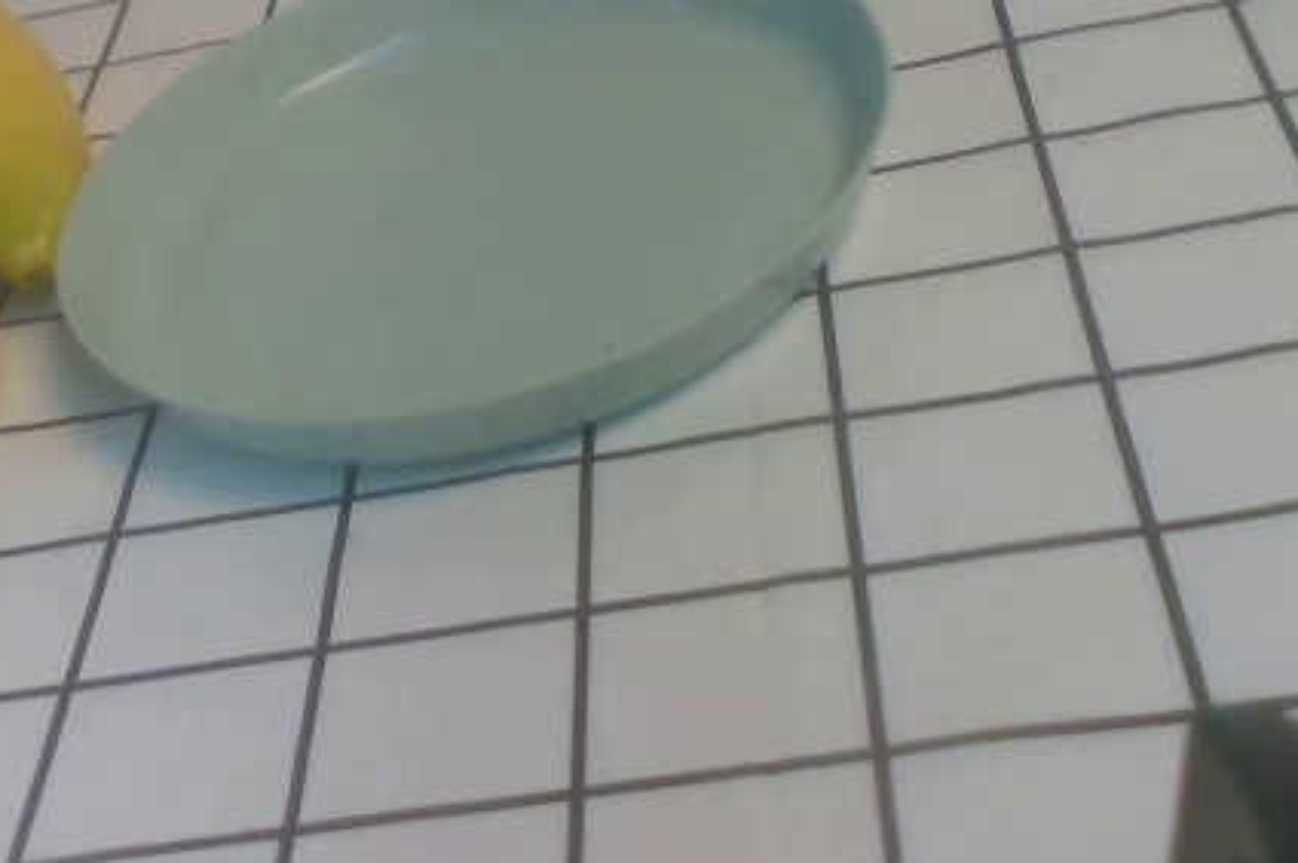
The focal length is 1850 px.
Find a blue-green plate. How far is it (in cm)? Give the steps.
Position in the image: (482, 197)
Edges: (76, 333), (886, 63)
Size in the image = sqrt((886 - 76)^2 + (333 - 63)^2) = 854 px
True size ≈ 18.9 cm
Depth = focal length * true size / size in the image = 1850 * 18.9 / 854 = 40.9 cm
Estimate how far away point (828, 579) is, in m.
0.329
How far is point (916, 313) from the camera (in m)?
0.382
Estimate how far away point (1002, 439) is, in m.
0.347
